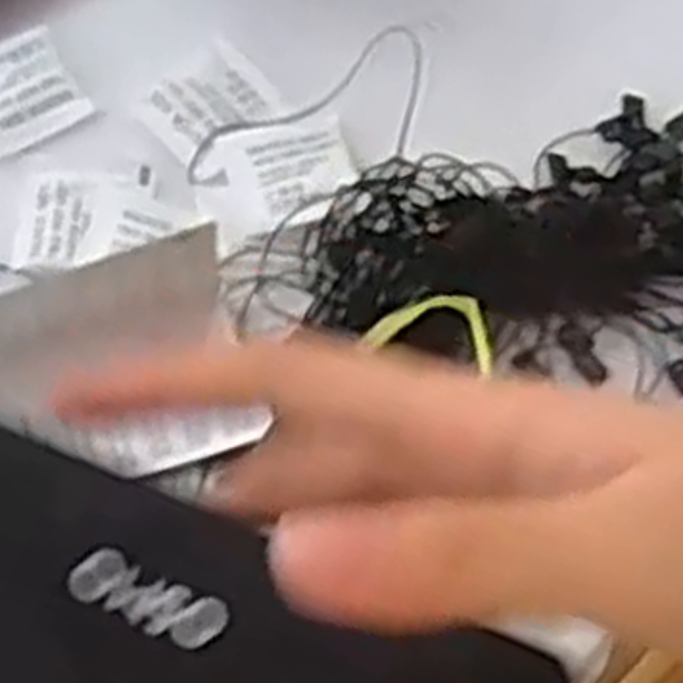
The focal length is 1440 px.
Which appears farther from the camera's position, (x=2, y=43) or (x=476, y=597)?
(x=2, y=43)

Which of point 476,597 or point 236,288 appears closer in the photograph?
point 476,597

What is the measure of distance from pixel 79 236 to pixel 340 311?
0.084 metres

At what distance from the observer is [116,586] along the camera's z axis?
23.7cm

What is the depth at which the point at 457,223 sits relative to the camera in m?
0.430

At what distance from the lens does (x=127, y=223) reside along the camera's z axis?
44.0 cm

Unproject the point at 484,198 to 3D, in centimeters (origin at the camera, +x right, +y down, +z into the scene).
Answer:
(4.1, -4.2, 43.3)

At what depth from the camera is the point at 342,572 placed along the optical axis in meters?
0.221

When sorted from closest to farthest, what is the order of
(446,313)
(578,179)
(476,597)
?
1. (476,597)
2. (446,313)
3. (578,179)

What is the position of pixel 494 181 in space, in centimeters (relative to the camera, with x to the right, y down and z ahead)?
(4.4, -4.7, 43.4)

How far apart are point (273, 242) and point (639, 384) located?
4.46 inches

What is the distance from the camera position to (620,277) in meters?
0.434

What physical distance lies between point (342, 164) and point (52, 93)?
96mm

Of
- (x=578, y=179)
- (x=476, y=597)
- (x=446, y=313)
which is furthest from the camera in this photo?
(x=578, y=179)

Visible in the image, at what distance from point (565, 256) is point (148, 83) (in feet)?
0.466

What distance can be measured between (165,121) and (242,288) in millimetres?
67

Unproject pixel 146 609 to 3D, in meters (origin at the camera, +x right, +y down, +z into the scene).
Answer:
(-0.033, 0.045, 0.239)

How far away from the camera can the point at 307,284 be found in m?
0.423

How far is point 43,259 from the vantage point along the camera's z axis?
0.434m

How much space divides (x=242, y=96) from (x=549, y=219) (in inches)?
4.12

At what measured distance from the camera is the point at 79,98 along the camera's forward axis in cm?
45.9

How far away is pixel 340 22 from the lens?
485 millimetres
